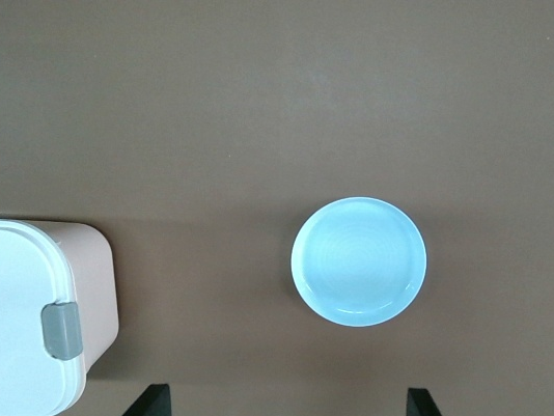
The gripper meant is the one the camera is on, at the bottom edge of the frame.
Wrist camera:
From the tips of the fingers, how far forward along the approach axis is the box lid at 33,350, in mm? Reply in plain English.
In the gripper's forward direction, the gap from the tips to the box lid at 33,350 measures 273 mm.
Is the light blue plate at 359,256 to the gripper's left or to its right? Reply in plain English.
To grasp the light blue plate at 359,256, the jaws have to slide right.
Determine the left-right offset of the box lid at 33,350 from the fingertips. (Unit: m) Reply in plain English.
Measured left/right from the fingertips, the box lid at 33,350 sits 0.30 m to the left.
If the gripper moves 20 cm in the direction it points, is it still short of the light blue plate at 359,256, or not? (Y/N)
Y
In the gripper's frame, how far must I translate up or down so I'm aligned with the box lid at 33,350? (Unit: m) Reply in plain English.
For the arm to point straight at the box lid at 33,350, its up/down shift in the tool frame is 0.08 m down.
